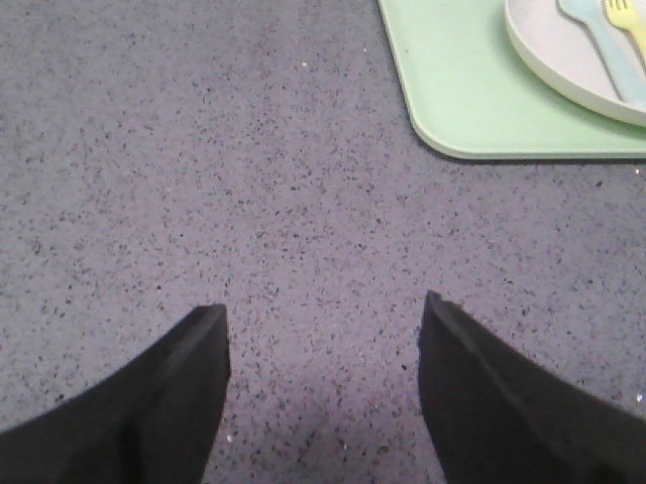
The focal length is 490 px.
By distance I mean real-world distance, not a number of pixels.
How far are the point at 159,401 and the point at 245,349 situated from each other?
0.16m

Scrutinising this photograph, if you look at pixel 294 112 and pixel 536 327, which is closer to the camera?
pixel 536 327

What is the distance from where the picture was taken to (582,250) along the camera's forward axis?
0.932 feet

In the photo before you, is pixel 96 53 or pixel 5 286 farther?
pixel 96 53

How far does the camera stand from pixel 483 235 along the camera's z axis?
28.4 cm

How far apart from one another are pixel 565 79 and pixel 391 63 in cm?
11.9

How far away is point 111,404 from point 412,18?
397 mm

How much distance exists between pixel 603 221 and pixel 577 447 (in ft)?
0.90

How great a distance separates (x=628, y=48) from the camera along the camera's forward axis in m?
0.41

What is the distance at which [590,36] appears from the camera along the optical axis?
413 millimetres

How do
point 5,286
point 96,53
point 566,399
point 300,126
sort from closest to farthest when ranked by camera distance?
point 566,399, point 5,286, point 300,126, point 96,53

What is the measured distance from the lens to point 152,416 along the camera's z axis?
0.08 meters

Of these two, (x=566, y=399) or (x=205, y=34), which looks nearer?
(x=566, y=399)

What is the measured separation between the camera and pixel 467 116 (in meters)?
0.34

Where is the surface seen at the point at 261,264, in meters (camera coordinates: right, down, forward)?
(-0.032, 0.023, 0.257)

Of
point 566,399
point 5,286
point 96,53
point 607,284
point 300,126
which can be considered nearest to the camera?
point 566,399

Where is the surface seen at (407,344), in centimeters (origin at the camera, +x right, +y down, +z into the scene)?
(4.0, 6.0, 24.0)

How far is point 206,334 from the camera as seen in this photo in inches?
3.94

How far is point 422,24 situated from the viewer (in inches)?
15.82

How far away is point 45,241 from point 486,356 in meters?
0.24

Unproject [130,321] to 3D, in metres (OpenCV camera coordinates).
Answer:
(-0.090, 0.047, 0.232)

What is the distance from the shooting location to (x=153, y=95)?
0.32 meters
